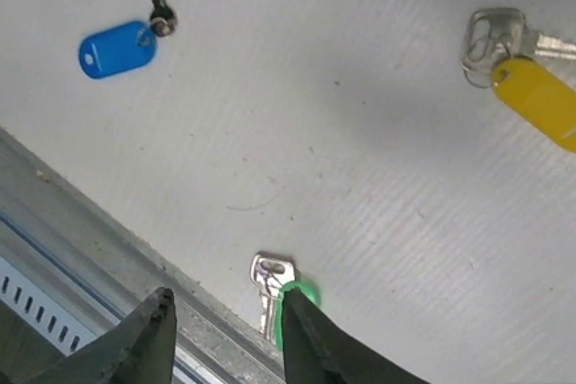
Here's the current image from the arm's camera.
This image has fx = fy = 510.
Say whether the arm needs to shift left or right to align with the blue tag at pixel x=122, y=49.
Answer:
Left for the blue tag at pixel x=122, y=49.
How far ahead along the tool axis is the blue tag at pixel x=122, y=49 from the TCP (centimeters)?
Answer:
15.6 cm in the pointing direction.
